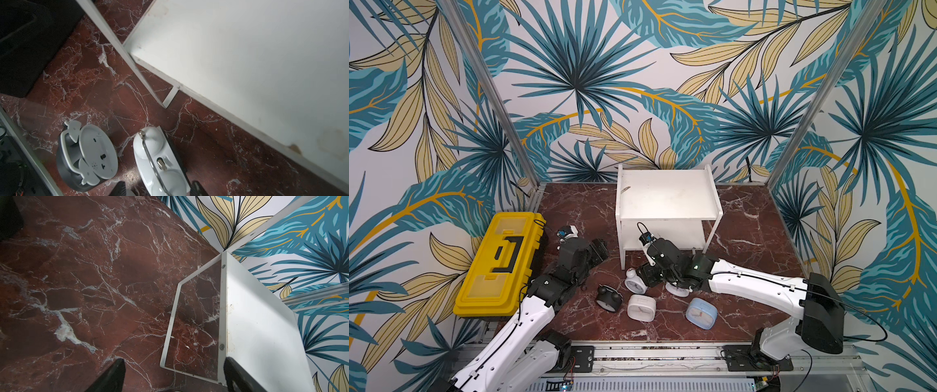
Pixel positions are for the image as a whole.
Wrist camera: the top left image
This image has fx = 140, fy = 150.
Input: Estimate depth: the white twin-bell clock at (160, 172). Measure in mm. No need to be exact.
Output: 143
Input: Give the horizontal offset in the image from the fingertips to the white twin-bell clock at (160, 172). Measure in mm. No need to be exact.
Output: right: 2
